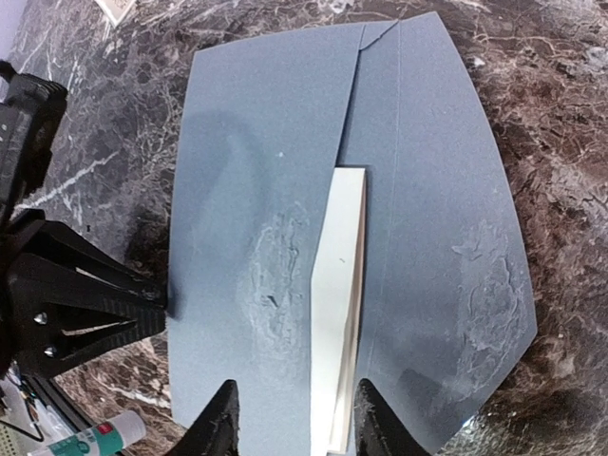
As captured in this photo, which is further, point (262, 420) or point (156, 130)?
point (156, 130)

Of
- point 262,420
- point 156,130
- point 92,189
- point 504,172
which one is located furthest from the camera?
point 92,189

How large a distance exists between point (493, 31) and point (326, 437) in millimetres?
185

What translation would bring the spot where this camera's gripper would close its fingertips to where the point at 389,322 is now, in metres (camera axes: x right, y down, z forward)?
(0.035, -0.017, 0.021)

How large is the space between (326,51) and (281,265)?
0.09m

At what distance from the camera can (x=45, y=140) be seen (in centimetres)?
11.1

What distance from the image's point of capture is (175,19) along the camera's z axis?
170 mm

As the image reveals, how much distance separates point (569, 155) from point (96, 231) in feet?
0.88

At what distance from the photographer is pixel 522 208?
0.10 m

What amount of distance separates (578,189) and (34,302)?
22.4cm

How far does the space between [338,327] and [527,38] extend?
0.453ft

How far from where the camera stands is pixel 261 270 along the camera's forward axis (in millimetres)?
138

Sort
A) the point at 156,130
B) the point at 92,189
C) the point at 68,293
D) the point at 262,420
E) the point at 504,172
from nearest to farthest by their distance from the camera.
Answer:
the point at 504,172 → the point at 68,293 → the point at 262,420 → the point at 156,130 → the point at 92,189

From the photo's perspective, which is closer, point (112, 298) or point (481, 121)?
point (481, 121)

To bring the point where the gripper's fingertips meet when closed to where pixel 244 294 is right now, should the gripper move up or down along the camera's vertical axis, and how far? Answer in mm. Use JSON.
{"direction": "up", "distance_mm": 22}

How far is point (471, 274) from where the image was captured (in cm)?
10.2

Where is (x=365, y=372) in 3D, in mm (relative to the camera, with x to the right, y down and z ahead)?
(28, 57, 119)

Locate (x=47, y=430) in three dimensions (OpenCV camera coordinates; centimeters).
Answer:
(-34.9, 28.4, 30.3)

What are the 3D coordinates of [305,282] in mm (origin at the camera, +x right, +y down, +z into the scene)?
(4, 22, 129)

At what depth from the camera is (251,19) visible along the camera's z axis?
0.14 meters

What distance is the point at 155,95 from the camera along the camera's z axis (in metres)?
0.17

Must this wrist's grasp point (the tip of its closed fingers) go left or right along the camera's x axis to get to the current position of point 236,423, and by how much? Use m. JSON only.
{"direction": "left", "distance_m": 0.018}

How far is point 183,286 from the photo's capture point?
16.0 centimetres

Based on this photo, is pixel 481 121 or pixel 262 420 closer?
pixel 481 121

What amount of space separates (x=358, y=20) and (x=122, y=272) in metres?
0.17

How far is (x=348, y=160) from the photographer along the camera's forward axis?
0.12m

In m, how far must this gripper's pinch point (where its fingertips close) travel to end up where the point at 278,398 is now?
0.05
